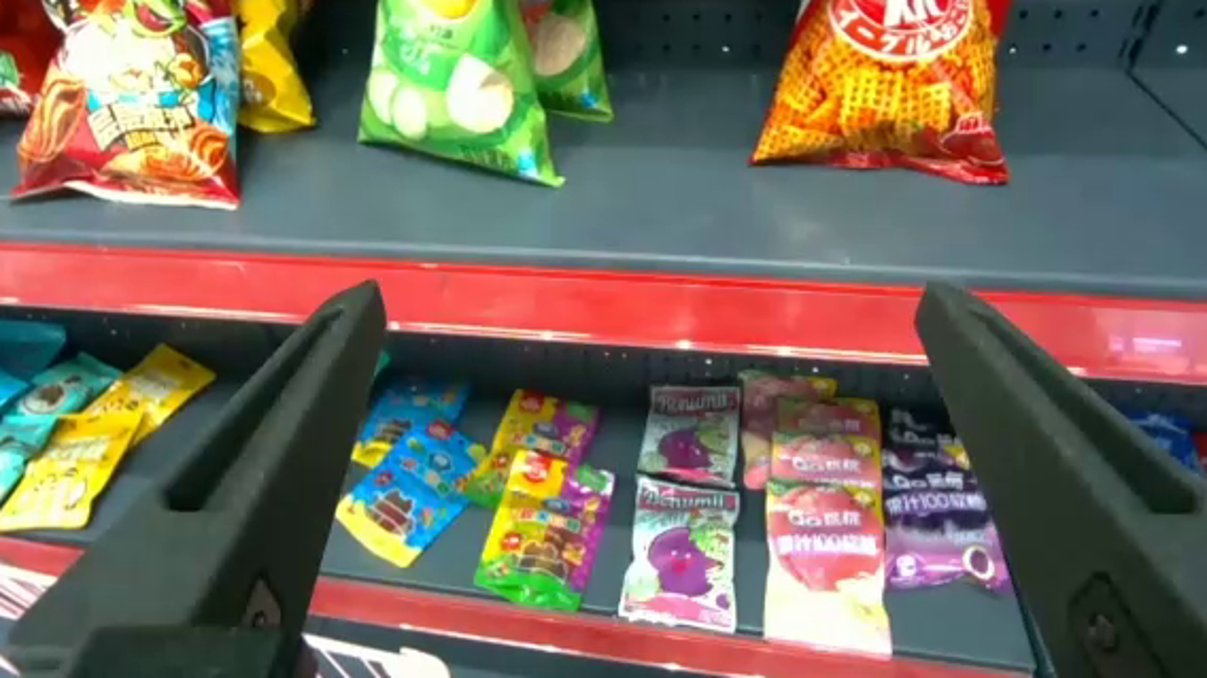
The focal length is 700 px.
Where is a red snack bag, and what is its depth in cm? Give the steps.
Position in the image: (885, 98)
Edges: (793, 46), (994, 60)
Apparent span = √((994 - 793)² + (60 - 46)²) = 201 px
Actual span ≈ 11.3 cm
Distance = focal length · actual span / apparent span = 700 · 11.3 / 201 = 39.4 cm
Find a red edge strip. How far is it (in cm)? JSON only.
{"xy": [355, 600], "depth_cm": 68.8}
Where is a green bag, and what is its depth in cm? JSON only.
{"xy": [449, 100], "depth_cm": 42.0}
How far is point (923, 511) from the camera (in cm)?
69.2
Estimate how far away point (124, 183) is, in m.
0.462
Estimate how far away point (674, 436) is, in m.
0.776
